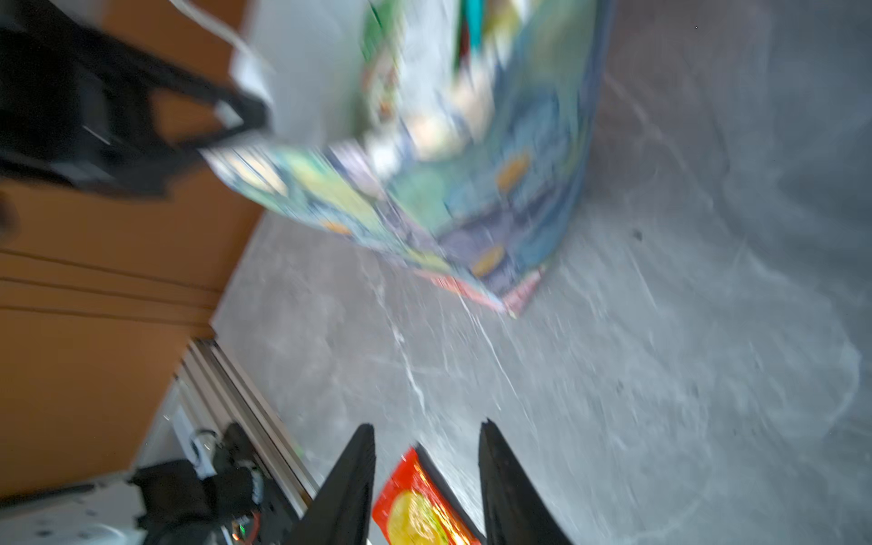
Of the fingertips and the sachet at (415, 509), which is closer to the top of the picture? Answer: the fingertips
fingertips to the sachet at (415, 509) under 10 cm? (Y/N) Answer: N
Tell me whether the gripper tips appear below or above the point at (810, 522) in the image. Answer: above
